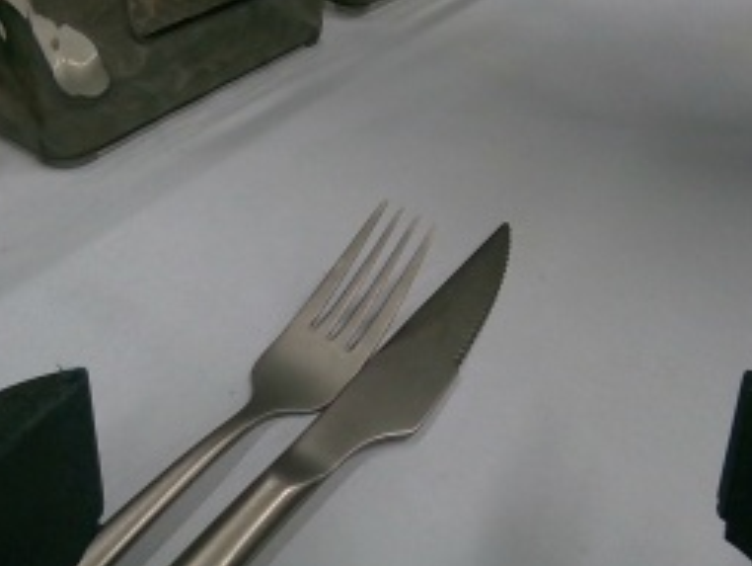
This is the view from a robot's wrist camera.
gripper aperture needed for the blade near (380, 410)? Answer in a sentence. The blade near (380, 410) is roughly 1.9 centimeters across.
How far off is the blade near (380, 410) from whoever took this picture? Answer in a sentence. The blade near (380, 410) sits 15.7 centimeters from the camera.
